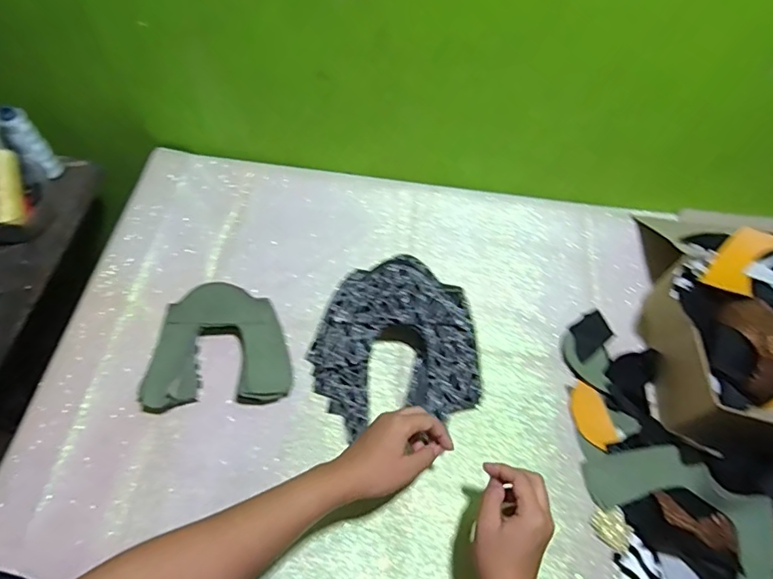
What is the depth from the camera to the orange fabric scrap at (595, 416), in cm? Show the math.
Edge pixels: (575, 385), (607, 449)
Actual size across the line of sight ≈ 8.9 cm
Apparent size = √((607 − 575)² + (449 − 385)²) = 72 px
Focal length ≈ 510 px
Depth = focal length × actual size ÷ apparent size = 510 × 8.9 ÷ 72 = 63.0 cm
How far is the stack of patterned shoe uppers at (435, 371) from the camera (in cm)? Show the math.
Edge pixels: (405, 255), (442, 421)
Actual size across the line of sight ≈ 20.6 cm
Apparent size = √((442 − 405)² + (421 − 255)²) = 170 px
Depth = focal length × actual size ÷ apparent size = 510 × 20.6 ÷ 170 = 61.8 cm
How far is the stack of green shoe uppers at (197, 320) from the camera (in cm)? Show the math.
Edge pixels: (140, 383), (292, 383)
Actual size across the line of sight ≈ 18.6 cm
Apparent size = 292 − 140 = 152 px
Depth = focal length × actual size ÷ apparent size = 510 × 18.6 ÷ 152 = 62.4 cm
